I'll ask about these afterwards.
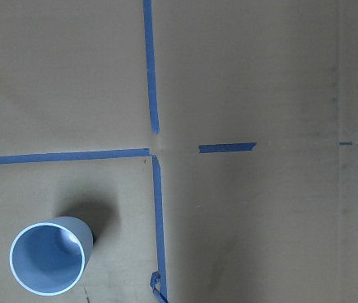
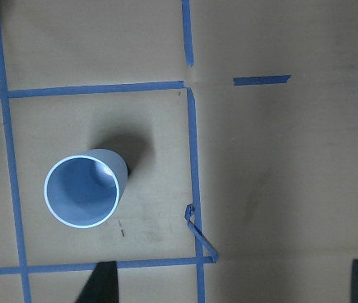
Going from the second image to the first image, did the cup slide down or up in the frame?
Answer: down
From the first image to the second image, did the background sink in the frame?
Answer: no
